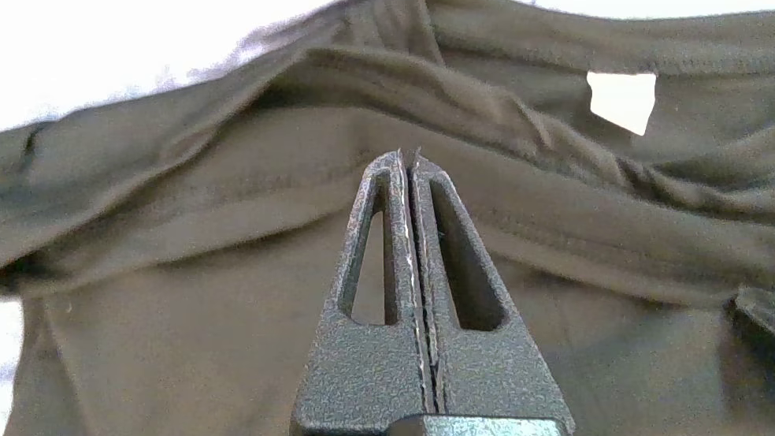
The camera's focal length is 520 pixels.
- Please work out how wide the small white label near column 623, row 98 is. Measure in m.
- approximately 0.025 m
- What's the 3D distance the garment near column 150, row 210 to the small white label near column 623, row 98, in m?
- approximately 0.185 m
